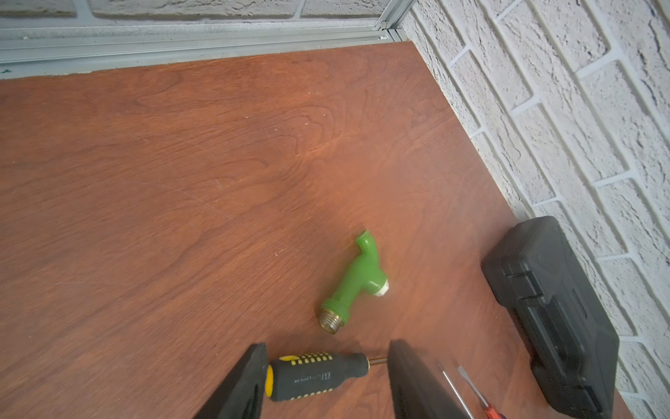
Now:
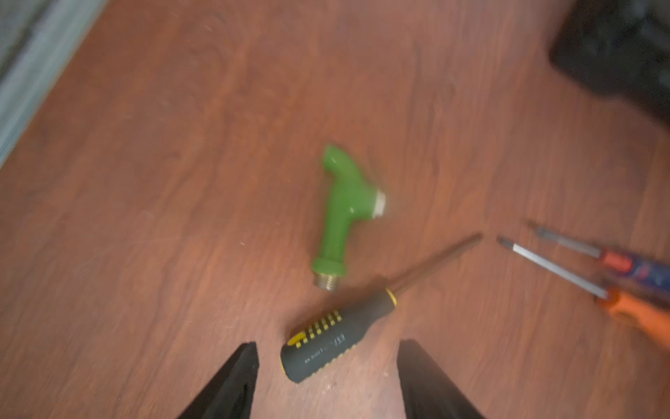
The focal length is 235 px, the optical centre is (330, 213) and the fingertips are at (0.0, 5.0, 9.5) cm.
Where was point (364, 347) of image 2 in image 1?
[326, 401]
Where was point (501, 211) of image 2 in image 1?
[441, 342]
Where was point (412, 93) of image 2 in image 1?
[415, 233]
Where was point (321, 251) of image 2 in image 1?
[336, 296]
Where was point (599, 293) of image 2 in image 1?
out of view
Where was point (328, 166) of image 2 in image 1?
[359, 242]
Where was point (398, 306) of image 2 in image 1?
[367, 374]
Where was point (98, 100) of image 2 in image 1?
[232, 93]
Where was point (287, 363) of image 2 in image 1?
[279, 375]
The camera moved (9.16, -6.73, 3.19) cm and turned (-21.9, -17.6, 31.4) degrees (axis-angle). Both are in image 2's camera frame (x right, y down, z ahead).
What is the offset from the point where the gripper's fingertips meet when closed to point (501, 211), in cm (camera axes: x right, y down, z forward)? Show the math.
Same point in image 1: (441, 342)
Lens distortion: small
With the camera's turn undone = (441, 342) rotated by (21.9, 17.6, -31.4) degrees = (569, 156)
Shift in x = 569 − 501 = 68 px
Pixels from centre = 569 − 330 = 239 px
Depth = (focal length × move right − pixels from centre × move ahead) / shift = (235 × 9.16 − 239 × 3.19) / 68 = (2152.6 − 762.41) / 68 = 1390.19 / 68 = 20.4 cm
Right of the camera = (x − centre x) × depth / focal length = (501 − 330) × 20.4 / 235 = 14.8 cm
Down from the camera = (y − centre y) × depth / focal length = (211 − 213) × 20.4 / 235 = -0.2 cm
From the fingertips = (right, down, depth) − fingertips = (14.8, -0.2, 20.4) − (0.0, 5.0, 9.5) = (14.8, -5.2, 10.9) cm
Between the fingers? no
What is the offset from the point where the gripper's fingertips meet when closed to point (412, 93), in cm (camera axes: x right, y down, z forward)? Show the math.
Same point in image 1: (415, 233)
Lens distortion: small
With the camera's turn undone = (415, 233) rotated by (21.9, 17.6, -31.4) degrees = (489, 54)
Shift in x = 489 − 412 = 77 px
Pixels from centre = 489 − 330 = 159 px
Depth = (focal length × move right − pixels from centre × move ahead) / shift = (235 × 9.16 − 159 × 3.19) / 77 = (2152.6 − 507.21) / 77 = 1645.39 / 77 = 21.4 cm
Right of the camera ≈ 7.4 cm
Down from the camera ≈ -10.2 cm
From the fingertips = (right, down, depth) − fingertips = (7.4, -10.2, 21.4) − (0.0, 5.0, 9.5) = (7.4, -15.2, 11.9) cm
Between the fingers? no
